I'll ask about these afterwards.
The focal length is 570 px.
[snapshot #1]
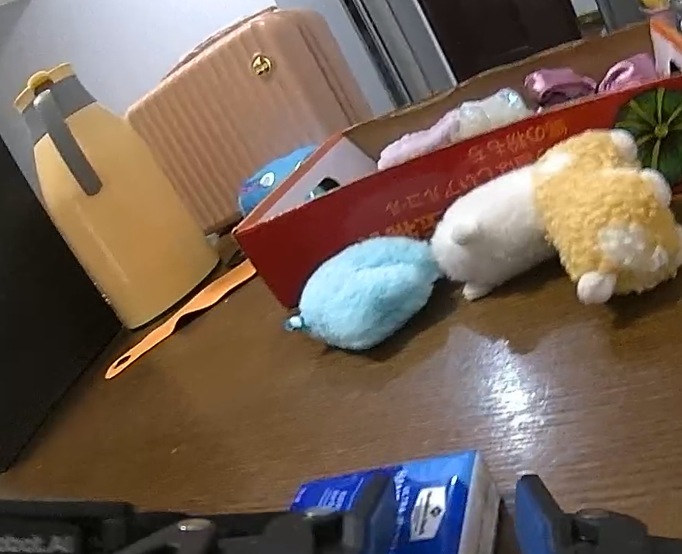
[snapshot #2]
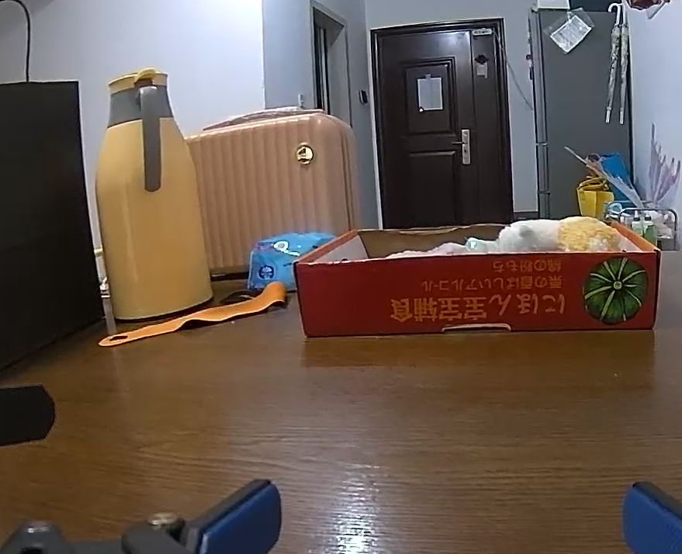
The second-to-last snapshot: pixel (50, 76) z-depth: 557 millimetres.
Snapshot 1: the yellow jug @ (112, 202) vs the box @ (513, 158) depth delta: 279 millimetres.
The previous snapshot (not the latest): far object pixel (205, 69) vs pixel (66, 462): Pixel (205, 69).
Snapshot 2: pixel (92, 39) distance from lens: 3302 millimetres.
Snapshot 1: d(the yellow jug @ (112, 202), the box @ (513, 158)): 444 millimetres.
